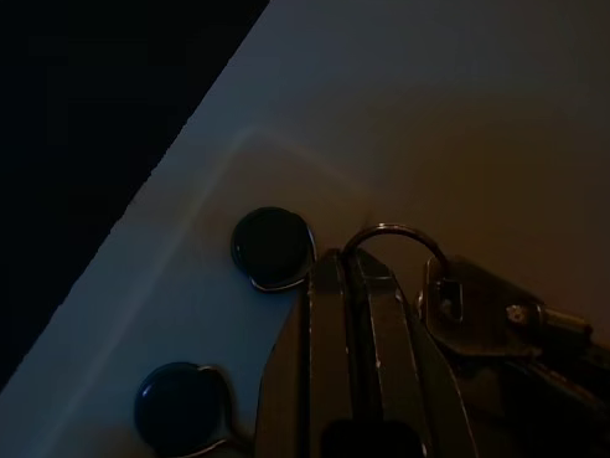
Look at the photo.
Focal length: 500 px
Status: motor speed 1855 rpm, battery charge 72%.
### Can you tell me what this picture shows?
In dim light, a gripper is at a curved metal ring above a pale surface, with two dark round pieces with metal loops and a dark item with metal parts nearby.

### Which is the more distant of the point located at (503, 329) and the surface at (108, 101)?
the surface at (108, 101)

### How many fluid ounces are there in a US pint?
There are 16 US fluid ounces in a US pint.

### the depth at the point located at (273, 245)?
0.120 metres

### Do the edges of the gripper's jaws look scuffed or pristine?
Scuffed.

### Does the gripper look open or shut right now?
Nearly closed.

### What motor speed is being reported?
The motor speed is 1855 rpm.

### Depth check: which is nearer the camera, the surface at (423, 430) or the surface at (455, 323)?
the surface at (423, 430)

